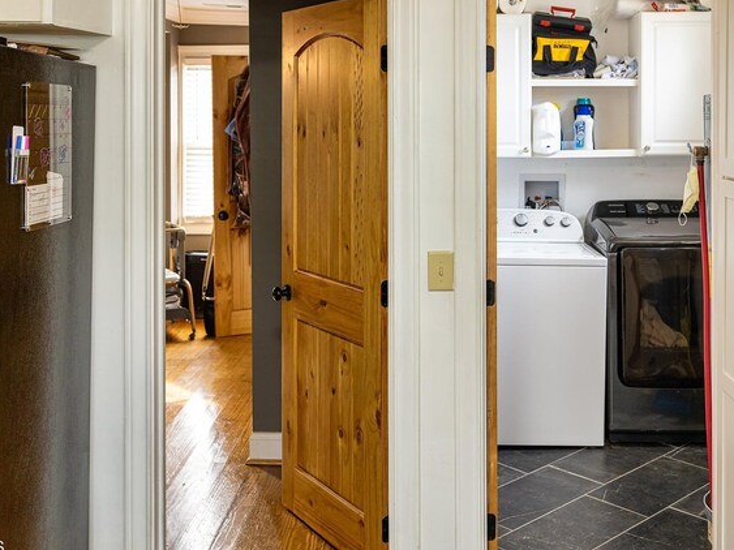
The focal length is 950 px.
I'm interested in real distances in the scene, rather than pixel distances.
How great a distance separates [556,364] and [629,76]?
1.54m

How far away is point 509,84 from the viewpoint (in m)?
4.73

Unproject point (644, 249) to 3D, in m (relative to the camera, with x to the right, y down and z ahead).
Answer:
(1.32, -0.12, 4.52)

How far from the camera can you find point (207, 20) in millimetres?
7711

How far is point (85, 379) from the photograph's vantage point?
9.29ft

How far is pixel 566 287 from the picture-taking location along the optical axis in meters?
4.48

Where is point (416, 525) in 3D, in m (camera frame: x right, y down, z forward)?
(0.15, 0.77, 2.93)

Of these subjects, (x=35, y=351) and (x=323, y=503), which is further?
(x=323, y=503)

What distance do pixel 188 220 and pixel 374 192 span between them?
5.25 m

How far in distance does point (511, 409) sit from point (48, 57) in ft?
9.36

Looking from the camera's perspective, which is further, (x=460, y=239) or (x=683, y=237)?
(x=683, y=237)

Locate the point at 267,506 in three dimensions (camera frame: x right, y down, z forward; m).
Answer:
(-0.41, 0.95, 3.87)

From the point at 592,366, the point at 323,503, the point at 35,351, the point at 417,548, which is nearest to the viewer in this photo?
the point at 35,351

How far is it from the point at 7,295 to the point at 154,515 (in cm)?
94

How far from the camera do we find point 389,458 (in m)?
2.97

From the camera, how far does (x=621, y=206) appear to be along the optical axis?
197 inches

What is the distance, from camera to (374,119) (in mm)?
3013

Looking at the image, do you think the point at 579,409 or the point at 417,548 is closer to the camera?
the point at 417,548

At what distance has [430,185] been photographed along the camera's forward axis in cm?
286

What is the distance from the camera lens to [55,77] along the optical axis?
8.21 feet

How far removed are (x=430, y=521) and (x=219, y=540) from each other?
98cm

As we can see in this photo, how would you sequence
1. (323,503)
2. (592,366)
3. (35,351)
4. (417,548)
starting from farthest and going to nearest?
(592,366) > (323,503) > (417,548) > (35,351)

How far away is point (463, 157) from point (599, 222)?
224cm
